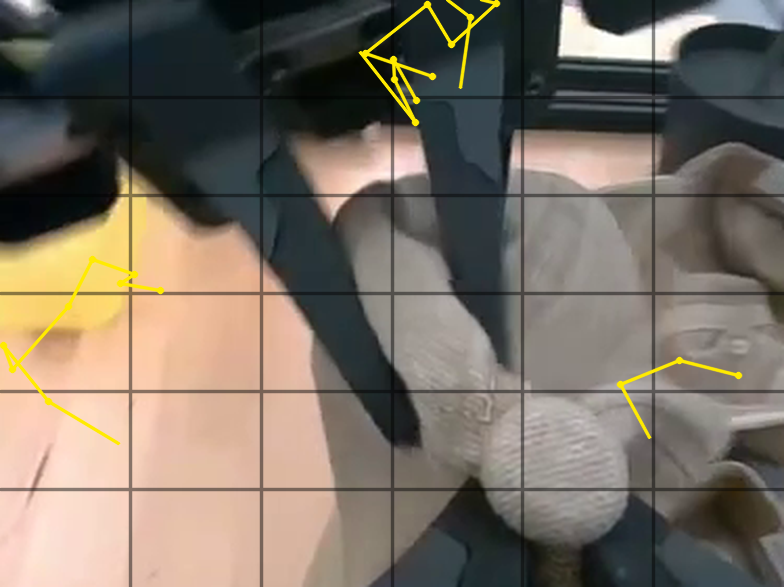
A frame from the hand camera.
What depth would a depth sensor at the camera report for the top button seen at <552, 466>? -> roughly 7.6 centimeters
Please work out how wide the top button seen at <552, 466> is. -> roughly 1.8 centimeters
